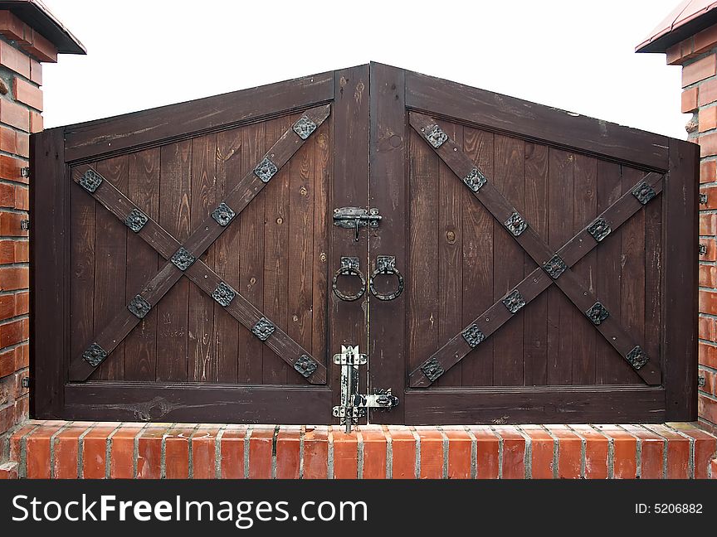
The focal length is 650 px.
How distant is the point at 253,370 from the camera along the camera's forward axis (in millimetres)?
3120

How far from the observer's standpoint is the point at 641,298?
316 cm

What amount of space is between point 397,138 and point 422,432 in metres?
1.37

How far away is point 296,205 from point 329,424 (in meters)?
1.05

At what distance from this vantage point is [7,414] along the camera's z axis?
2.96 metres

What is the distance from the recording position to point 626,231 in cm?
314

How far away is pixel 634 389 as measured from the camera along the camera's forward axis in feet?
10.4

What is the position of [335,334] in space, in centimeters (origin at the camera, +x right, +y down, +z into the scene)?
(-11, 31, 306)

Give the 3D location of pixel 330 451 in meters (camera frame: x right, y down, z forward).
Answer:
(-0.13, 0.83, 2.96)

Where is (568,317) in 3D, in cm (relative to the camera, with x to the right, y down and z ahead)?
(101, 24, 314)

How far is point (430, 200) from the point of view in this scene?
10.1ft

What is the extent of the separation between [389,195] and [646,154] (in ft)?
4.11

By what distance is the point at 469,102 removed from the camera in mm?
3066

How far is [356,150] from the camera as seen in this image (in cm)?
302

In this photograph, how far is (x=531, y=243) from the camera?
3102mm

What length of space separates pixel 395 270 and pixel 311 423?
2.72ft

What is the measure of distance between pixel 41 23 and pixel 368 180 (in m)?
1.63

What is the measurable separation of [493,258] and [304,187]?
0.96 m
